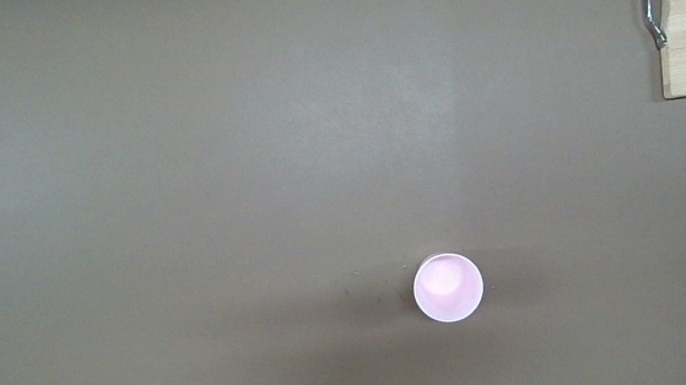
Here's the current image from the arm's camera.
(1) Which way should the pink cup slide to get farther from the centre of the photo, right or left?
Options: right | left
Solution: right
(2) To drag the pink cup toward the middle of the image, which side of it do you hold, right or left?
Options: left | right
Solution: left
